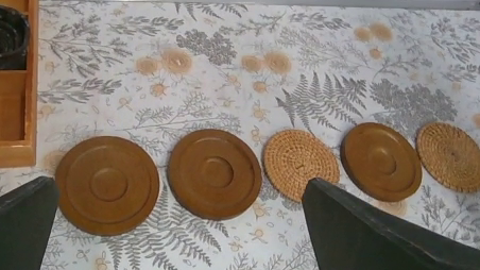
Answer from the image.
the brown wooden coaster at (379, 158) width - 108 millimetres
